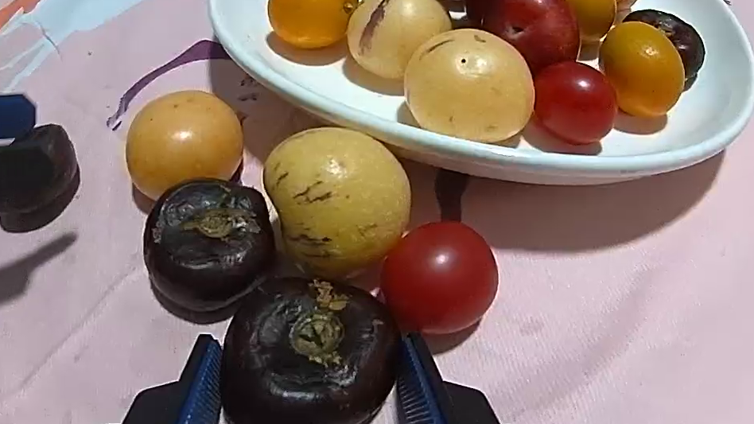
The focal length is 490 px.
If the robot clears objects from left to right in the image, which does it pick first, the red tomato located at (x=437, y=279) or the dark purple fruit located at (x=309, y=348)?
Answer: The dark purple fruit.
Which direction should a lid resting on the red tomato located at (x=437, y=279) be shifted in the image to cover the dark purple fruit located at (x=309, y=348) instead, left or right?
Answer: Left.
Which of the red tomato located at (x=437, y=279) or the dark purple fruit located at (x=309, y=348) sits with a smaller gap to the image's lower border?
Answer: The dark purple fruit.
